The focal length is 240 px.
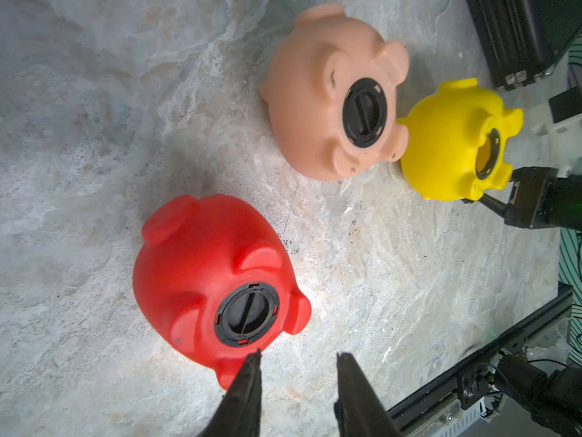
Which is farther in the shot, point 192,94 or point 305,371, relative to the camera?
point 305,371

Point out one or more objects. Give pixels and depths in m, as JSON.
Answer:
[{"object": "red pig", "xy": [203, 265], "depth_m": 0.140}]

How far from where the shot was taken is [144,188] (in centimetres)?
21.1

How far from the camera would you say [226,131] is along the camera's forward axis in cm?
23.2

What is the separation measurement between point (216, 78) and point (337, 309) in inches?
10.52

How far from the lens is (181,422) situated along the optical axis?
0.239 metres

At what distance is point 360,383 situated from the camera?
0.245 ft

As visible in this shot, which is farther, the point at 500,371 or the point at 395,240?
the point at 500,371

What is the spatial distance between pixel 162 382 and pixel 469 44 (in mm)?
548

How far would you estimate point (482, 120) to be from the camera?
0.219 m

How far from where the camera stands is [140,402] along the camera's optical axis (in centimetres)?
22.4

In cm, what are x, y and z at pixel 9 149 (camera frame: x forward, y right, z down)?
(17.8, -19.8, -4.5)

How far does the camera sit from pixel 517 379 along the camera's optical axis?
0.386m

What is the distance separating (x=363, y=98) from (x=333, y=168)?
2.09 inches

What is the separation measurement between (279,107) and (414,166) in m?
0.174

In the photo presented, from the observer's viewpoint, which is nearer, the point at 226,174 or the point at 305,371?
the point at 226,174

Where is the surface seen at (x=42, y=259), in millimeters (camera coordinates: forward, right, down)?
(189, -188, 29)

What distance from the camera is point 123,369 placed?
0.708 feet
